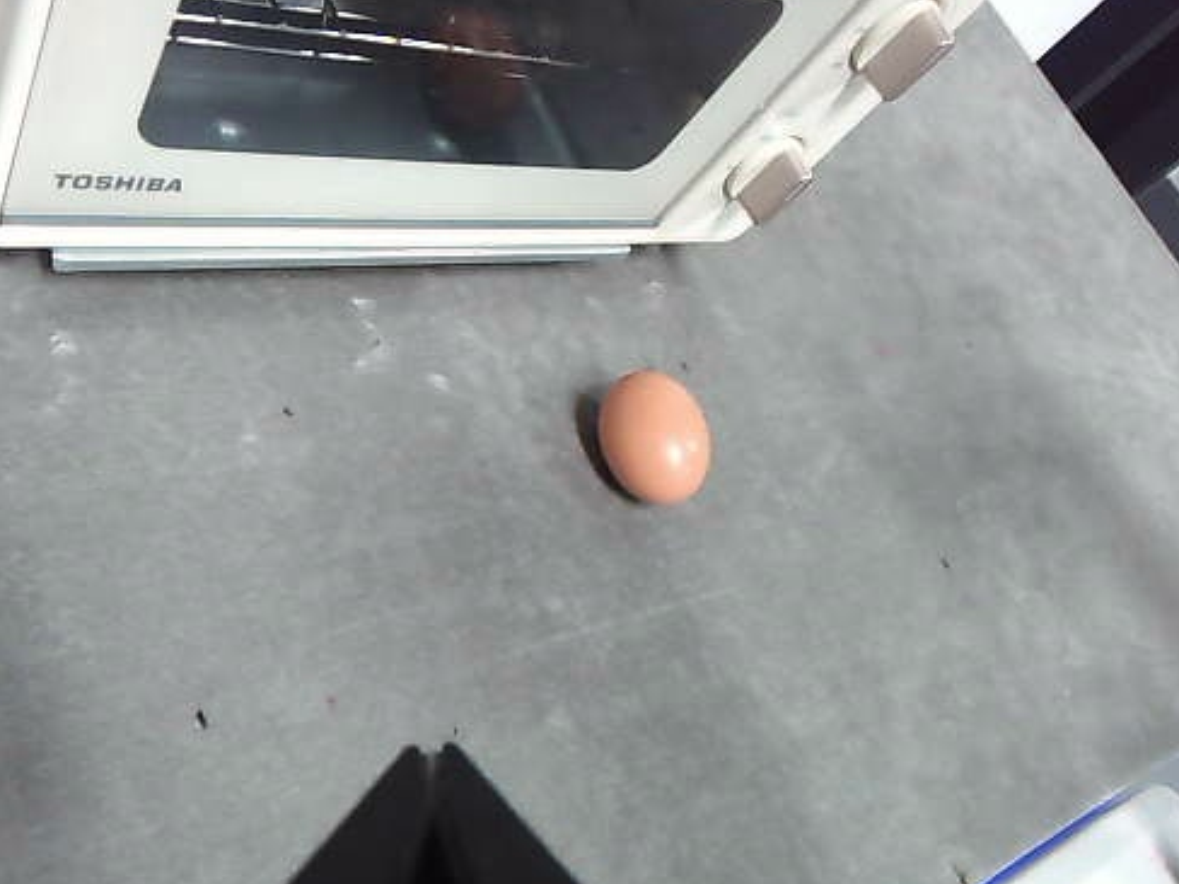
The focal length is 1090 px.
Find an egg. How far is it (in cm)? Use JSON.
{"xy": [655, 435], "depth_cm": 45.1}
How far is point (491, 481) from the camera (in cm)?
43.3
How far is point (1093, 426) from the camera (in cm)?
69.7
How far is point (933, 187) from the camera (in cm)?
75.0
